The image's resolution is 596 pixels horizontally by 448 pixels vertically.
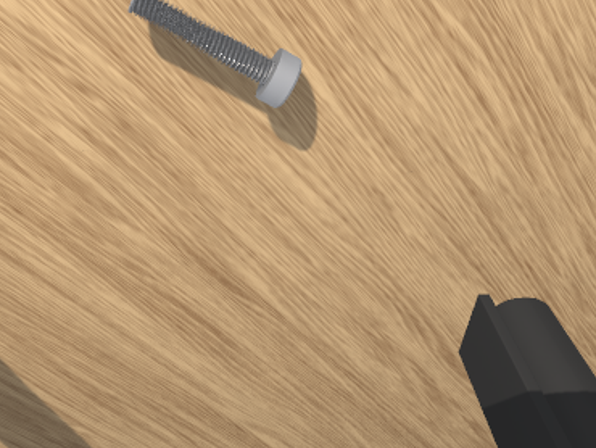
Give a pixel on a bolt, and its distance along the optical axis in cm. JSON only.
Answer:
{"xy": [216, 44], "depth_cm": 33.7}

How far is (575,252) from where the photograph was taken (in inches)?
19.65

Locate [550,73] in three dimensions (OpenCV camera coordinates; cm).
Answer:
(18.6, -11.2, 39.5)

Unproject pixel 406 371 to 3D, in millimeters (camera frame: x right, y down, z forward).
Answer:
(123, 169, 586)

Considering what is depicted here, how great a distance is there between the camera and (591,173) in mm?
449

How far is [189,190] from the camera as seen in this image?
16.89 inches

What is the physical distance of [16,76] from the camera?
1.187ft

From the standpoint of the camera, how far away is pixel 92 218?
43.7 centimetres

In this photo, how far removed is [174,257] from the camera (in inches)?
18.46

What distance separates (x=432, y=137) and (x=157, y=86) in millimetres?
221

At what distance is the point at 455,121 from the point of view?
0.41m

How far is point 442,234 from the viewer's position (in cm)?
47.6
